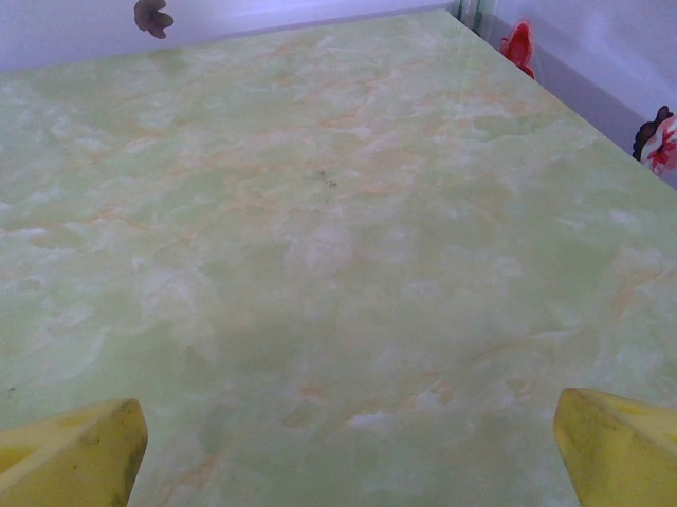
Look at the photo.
Measure the straight-line distance from the spot at pixel column 286, row 320 to the spot at pixel column 405, row 414. (in inches) Answer in JSON.
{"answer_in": 2.5}
In terms of distance to the camera, which is greater: the spot at pixel column 589, row 433 or the spot at pixel column 381, row 463? Answer in JSON.
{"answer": "spot at pixel column 381, row 463"}
From the camera, how far is the spot at pixel column 288, row 214 in inches? Answer in JSON.
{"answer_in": 8.9}
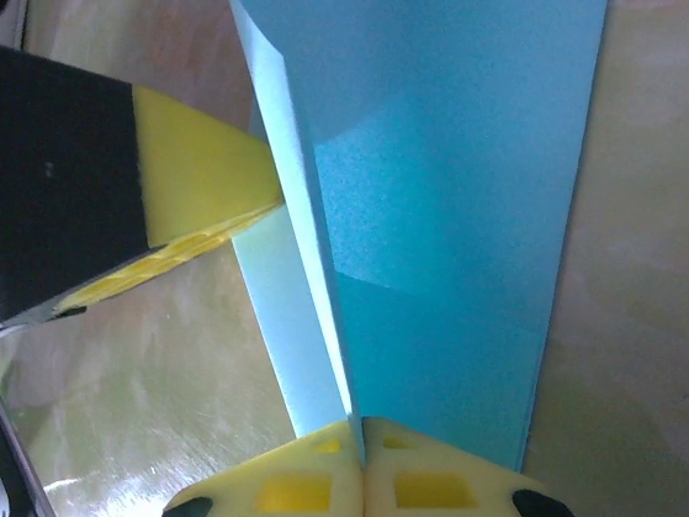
Measure the straight-line distance from the spot at pixel column 332, row 204 to the spot at pixel column 586, row 416. (in inches) Answer in JSON.
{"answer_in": 2.8}
In terms of distance to the camera, which is greater: the spot at pixel column 270, row 153 or the spot at pixel column 78, row 247? Answer in JSON.
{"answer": "spot at pixel column 270, row 153"}
From the camera, how far is the spot at pixel column 614, row 175 in inches? Answer in JSON.
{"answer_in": 3.0}
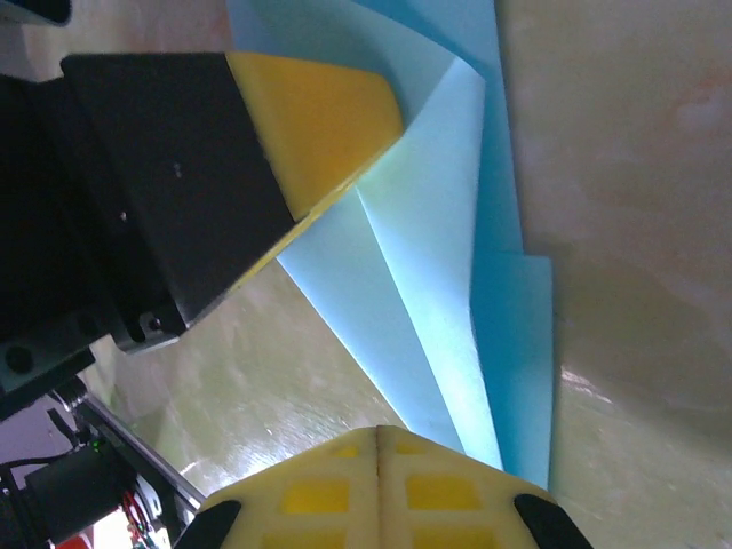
Measure the straight-line distance from the spot at pixel column 162, row 507 to the spot at pixel column 594, row 257. (in inches) Answer in JSON.
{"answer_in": 14.1}
In terms of distance to the camera, which is greater: the spot at pixel column 682, row 350 or the spot at pixel column 162, row 507? Answer in JSON.
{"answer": "spot at pixel column 162, row 507"}
From the camera, how far is the spot at pixel column 136, row 462 in inches? Answer in JSON.
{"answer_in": 14.0}
